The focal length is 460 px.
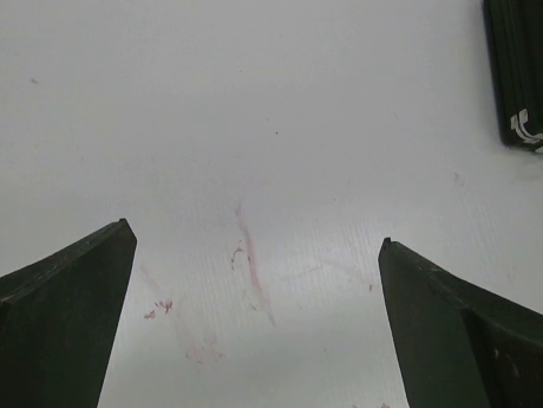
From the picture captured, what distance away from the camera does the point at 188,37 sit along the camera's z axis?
0.46 meters

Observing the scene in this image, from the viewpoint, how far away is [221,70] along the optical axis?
459mm

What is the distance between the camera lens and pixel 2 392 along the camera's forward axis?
0.08 metres

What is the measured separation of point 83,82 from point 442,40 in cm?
39.9

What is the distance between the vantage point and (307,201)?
442 mm

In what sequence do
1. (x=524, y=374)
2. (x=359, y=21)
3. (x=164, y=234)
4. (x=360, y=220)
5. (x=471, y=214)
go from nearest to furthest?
(x=524, y=374)
(x=164, y=234)
(x=360, y=220)
(x=471, y=214)
(x=359, y=21)

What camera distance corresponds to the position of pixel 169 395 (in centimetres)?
36.9

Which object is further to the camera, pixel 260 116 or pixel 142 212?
pixel 260 116

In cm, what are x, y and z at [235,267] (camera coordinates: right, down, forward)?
(-3.2, 5.6, 40.9)

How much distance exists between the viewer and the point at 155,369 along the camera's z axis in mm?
372

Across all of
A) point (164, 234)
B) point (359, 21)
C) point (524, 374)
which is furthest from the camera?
point (359, 21)

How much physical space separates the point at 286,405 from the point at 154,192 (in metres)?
0.21

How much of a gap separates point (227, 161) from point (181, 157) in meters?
0.04

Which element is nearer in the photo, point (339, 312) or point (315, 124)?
point (339, 312)

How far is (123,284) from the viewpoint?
14.6 centimetres

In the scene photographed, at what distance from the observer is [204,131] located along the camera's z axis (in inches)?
17.20

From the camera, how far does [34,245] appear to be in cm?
37.6

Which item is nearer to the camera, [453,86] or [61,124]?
[61,124]

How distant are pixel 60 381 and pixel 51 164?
0.34 meters

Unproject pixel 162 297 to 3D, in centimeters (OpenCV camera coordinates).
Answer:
(-9.2, 7.8, 38.8)

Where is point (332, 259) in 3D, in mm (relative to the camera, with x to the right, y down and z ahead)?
(57, 52, 433)

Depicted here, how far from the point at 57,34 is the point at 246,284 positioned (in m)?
0.29

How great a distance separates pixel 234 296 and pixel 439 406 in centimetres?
31.0
